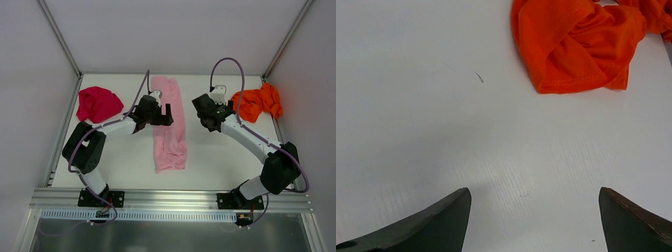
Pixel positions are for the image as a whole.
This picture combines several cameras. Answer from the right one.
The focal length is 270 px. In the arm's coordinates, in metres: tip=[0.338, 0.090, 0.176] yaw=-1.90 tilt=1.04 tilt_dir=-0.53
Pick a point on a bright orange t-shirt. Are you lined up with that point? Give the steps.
Bright orange t-shirt: at (581, 38)
Spot straight below the gripper: (488, 196)
Offset right in the image ≈ 0.100 m
Offset up in the image ≈ 0.187 m
Image right, in the arm's axes = (cos(yaw), sin(yaw)) = (cos(-1.90), sin(-1.90)) = (-0.323, -0.946)
Image up, in the arm's axes = (-sin(yaw), cos(yaw)) = (0.946, -0.323)
Move = offset right × image right + offset up × image up = 0.100 × (-0.323, -0.946) + 0.187 × (0.946, -0.323) = (0.145, -0.155) m
Goal = tip + move = (0.338, 0.090) + (0.145, -0.155) = (0.483, -0.065) m
Distance to move = √(0.145² + (-0.155)²) = 0.212 m
Lined up (within 0.02 m)? 0.212 ≥ 0.02, so no
